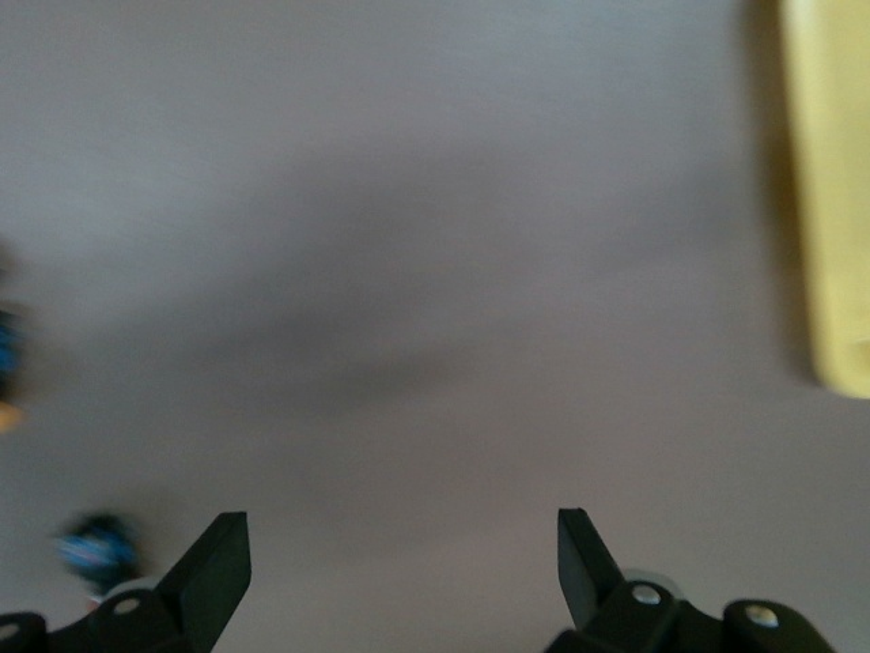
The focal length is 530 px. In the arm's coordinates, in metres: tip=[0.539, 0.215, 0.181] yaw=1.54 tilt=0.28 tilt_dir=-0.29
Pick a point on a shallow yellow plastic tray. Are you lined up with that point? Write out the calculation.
Shallow yellow plastic tray: pixel (825, 40)
Where the gripper would land: (438, 313)
Error right in the image ≈ 0.199 m
Error up in the image ≈ 0.150 m
Image right, in the arm's axes = (cos(yaw), sin(yaw)) = (cos(1.54), sin(1.54)) = (0.031, 1.000)
Image up, in the arm's axes = (-sin(yaw), cos(yaw)) = (-1.000, 0.031)
Move = error right * image right + error up * image up = 0.199 * (0.031, 1.000) + 0.150 * (-1.000, 0.031) = (-0.144, 0.204) m
Goal = tip + move = (0.539, 0.215) + (-0.144, 0.204) = (0.395, 0.419) m
Length of the move = sqrt((-0.144)^2 + 0.204^2) = 0.250 m
Lined up (within 0.02 m)? 0.250 >= 0.02, so no
